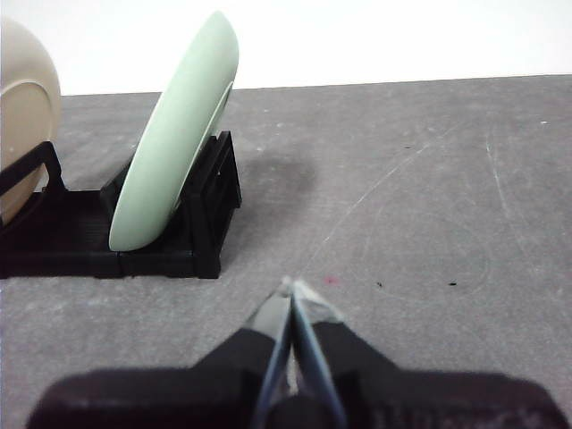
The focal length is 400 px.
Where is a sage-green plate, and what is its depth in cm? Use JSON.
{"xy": [189, 107], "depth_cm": 23.8}
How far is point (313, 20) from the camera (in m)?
0.677
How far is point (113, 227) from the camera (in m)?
0.259
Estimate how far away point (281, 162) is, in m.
0.490
